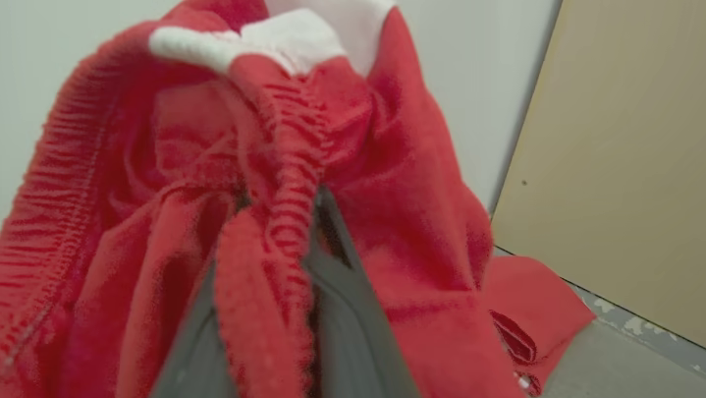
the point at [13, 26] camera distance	36 cm
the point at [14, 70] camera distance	38 cm
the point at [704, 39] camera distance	90 cm
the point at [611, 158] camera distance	106 cm
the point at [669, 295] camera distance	107 cm
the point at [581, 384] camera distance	51 cm
